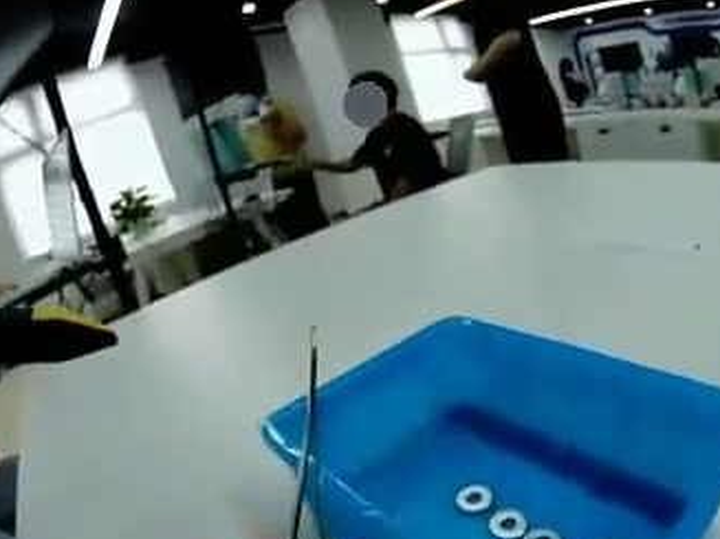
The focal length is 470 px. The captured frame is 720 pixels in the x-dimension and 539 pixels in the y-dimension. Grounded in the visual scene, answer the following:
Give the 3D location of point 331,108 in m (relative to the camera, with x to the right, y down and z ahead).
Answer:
(-0.229, -1.464, 4.048)

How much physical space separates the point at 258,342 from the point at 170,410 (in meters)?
0.117

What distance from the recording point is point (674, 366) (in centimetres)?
23.1

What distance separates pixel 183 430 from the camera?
0.994ft

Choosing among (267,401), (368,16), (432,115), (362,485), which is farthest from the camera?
(432,115)

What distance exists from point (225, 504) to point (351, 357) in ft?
0.528

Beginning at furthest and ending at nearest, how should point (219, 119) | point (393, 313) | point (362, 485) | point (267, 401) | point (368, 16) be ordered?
point (368, 16)
point (219, 119)
point (393, 313)
point (267, 401)
point (362, 485)

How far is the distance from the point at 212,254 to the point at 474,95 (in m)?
4.186

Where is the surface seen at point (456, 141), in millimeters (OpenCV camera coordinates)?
(469, -613, 2140)

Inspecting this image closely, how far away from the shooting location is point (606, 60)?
4.242 metres

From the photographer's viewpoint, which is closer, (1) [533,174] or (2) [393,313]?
(2) [393,313]

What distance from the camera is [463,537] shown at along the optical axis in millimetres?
163

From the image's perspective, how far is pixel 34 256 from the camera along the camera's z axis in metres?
3.288

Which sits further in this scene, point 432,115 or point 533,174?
point 432,115

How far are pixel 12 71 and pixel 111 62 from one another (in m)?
3.768

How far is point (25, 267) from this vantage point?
3.245 meters

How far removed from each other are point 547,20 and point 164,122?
4869 mm

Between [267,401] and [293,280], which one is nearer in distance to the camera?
[267,401]

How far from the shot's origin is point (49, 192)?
853 mm

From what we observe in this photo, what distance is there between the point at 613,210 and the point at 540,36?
604.3cm

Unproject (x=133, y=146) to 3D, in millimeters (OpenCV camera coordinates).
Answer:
(-2006, -1175, 3762)

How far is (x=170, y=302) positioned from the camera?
27.20 inches

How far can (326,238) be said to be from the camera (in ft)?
2.701
